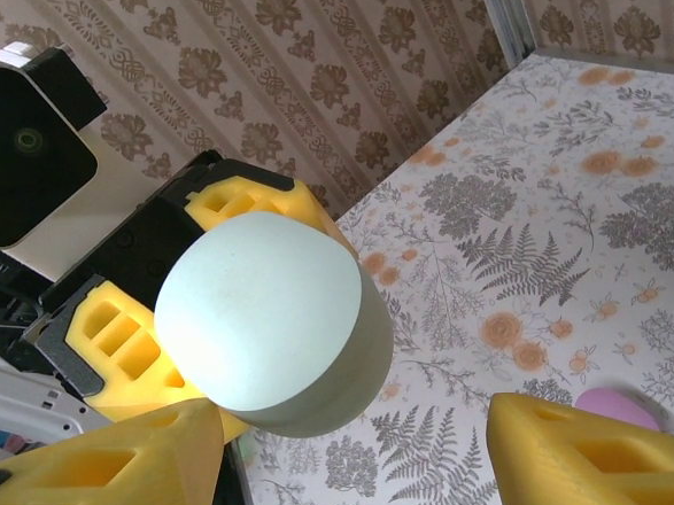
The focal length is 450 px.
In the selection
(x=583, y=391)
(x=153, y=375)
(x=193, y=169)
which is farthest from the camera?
(x=583, y=391)

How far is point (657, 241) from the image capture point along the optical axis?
0.415 m

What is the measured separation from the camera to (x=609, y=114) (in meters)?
0.549

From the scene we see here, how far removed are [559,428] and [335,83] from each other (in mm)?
707

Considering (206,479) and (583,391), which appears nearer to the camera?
(206,479)

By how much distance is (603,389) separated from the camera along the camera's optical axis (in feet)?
1.125

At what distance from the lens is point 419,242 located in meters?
0.597

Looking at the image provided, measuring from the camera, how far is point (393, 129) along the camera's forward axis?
786 mm

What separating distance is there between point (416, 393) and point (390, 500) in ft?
0.337

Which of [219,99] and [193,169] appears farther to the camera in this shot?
[219,99]

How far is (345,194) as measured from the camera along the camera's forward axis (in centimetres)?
81.1

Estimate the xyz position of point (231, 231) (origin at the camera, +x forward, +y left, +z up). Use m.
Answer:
(0.100, 0.023, 0.005)

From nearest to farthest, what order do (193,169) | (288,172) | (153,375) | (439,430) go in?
(153,375) → (193,169) → (439,430) → (288,172)

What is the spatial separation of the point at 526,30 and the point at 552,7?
7.7 cm

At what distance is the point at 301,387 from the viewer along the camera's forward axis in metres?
0.081

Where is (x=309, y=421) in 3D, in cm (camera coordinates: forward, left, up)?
(9.2, 0.6, -3.5)

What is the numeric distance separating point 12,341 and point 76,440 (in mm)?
256

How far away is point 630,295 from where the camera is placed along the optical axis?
1.308 feet

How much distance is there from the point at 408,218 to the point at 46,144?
1.760 ft

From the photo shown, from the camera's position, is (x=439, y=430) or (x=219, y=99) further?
(x=219, y=99)

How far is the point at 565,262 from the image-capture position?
1.500ft

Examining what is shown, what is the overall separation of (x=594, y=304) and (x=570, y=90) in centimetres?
36.0

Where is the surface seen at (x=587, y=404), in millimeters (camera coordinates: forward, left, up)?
(341, -194, -118)
